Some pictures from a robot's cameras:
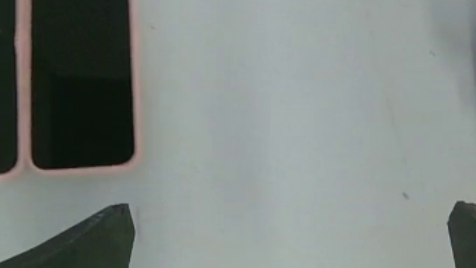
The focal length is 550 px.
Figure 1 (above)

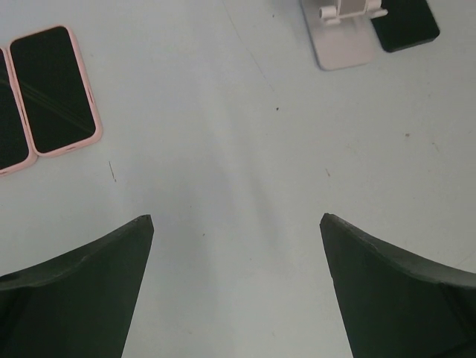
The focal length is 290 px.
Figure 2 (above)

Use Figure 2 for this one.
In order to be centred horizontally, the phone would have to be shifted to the right.
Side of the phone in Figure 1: left.
